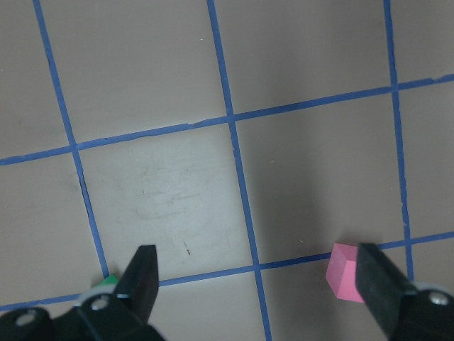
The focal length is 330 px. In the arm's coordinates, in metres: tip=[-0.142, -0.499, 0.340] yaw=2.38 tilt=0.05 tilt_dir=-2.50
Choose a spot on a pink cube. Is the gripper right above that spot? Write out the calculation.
Pink cube: at (341, 271)
Going straight down, the gripper lands at: (243, 160)
Error right in the image: about 0.134 m
Error up in the image: about -0.152 m
Image right, in the arm's axes = (cos(yaw), sin(yaw)) = (cos(2.38), sin(2.38)) = (-0.724, 0.690)
Image up, in the arm's axes = (-sin(yaw), cos(yaw)) = (-0.690, -0.724)
Move = error right * image right + error up * image up = 0.134 * (-0.724, 0.690) + (-0.152) * (-0.690, -0.724) = (0.008, 0.203) m
Goal = tip + move = (-0.142, -0.499) + (0.008, 0.203) = (-0.134, -0.296) m
Length of the move = sqrt(0.008^2 + 0.203^2) = 0.203 m
Lined up (within 0.02 m)? 0.203 >= 0.02, so no
